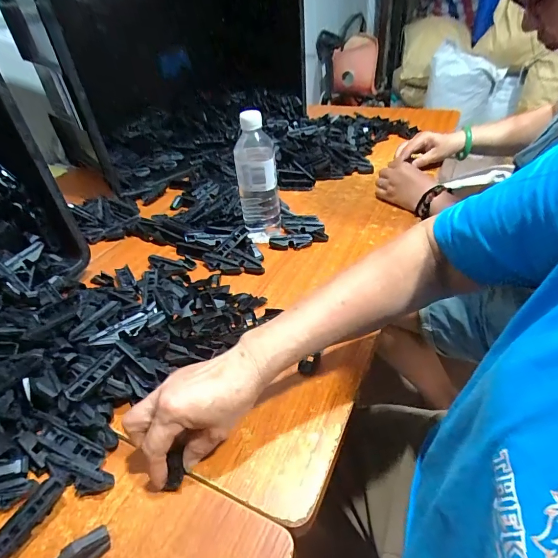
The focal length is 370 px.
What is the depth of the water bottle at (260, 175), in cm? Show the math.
Opposite edges: (249, 110), (263, 243)
True span ≈ 21.8 cm
Apparent span = √((263 − 249)² + (243 − 110)²) = 134 px
Depth = focal length × true span ÷ apparent span = 370 × 21.8 ÷ 134 = 60.2 cm
